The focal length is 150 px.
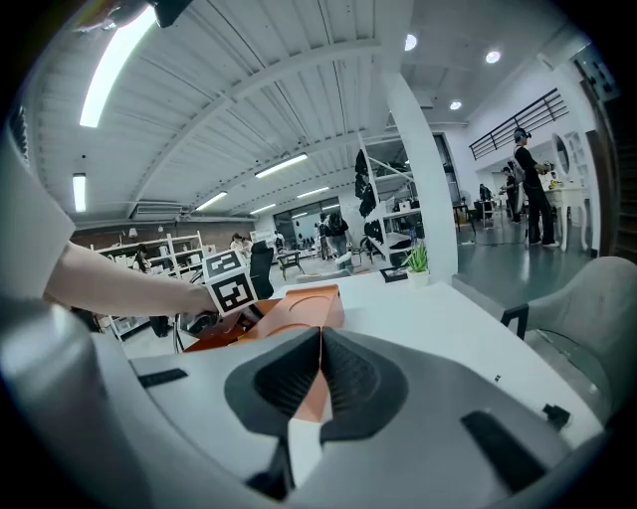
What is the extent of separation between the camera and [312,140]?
9.024 ft

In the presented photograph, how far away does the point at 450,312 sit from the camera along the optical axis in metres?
0.236

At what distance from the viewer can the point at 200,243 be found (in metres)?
3.877

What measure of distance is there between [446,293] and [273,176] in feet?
15.227

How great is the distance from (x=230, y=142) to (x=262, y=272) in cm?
242.5

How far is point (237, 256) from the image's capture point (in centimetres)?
23.2

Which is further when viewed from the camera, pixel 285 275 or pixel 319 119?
pixel 285 275

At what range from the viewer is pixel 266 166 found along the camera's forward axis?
126.67 inches

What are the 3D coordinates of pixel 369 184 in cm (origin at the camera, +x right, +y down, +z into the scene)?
(54.4, -80.1, 158.4)

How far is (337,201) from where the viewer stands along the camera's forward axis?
471.4 cm

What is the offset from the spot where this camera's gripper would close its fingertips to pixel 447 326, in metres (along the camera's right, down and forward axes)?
(0.230, 0.076, 0.101)

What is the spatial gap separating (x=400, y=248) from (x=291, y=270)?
12.153 feet

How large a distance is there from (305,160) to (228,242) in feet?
11.394

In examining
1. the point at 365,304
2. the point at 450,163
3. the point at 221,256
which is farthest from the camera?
the point at 450,163

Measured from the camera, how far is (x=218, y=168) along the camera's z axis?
8.924 ft

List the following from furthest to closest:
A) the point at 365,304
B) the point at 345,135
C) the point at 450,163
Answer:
the point at 450,163 > the point at 345,135 > the point at 365,304

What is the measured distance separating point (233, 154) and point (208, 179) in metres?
1.141

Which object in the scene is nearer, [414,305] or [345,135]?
[414,305]

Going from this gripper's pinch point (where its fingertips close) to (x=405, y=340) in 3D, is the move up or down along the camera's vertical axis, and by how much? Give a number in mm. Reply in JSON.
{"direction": "down", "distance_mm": 93}

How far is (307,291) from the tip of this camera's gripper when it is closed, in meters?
0.250

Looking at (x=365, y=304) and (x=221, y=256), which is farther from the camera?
(x=365, y=304)

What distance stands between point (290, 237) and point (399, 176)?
155.71 inches

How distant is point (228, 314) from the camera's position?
207 millimetres

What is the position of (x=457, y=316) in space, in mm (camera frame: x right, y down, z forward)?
(258, 119, 217)

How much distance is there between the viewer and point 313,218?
476.4 centimetres

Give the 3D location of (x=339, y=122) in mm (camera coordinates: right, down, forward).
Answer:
(340, -2510, 2315)

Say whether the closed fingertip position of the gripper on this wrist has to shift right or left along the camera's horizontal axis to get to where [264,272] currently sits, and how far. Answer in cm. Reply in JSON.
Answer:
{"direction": "left", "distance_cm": 75.2}
